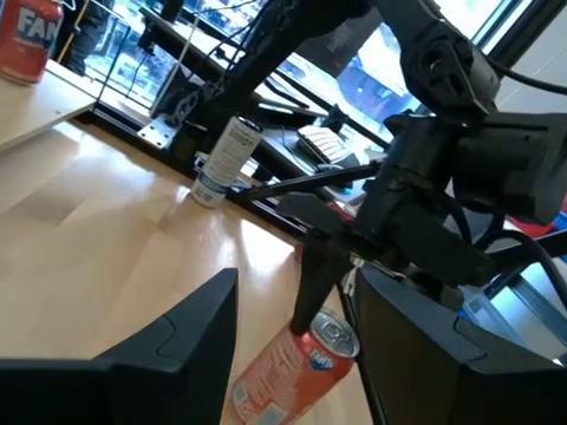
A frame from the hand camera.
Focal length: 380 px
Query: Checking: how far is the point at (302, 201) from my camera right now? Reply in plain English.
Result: The estimated depth of the point at (302, 201) from the camera is 29.3 cm.
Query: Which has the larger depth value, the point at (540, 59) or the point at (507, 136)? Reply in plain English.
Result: Of the two, the point at (540, 59) and the point at (507, 136), the farther is the point at (540, 59).
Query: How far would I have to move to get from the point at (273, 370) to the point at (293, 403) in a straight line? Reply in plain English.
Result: As the crow flies, the point at (273, 370) to the point at (293, 403) is 3.1 cm.
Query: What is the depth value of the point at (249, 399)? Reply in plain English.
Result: Seen from the camera, the point at (249, 399) lies at a depth of 33.3 cm.
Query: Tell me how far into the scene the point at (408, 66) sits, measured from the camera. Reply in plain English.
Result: From the lens, the point at (408, 66) is about 35.6 cm away.
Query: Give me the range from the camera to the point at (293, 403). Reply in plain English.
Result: The distance between the camera and the point at (293, 403) comes out to 31.4 cm.
